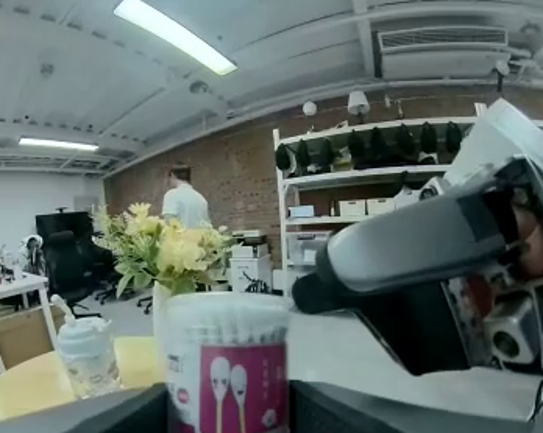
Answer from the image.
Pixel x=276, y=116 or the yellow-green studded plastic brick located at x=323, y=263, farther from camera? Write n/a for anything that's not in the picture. n/a
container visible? Yes
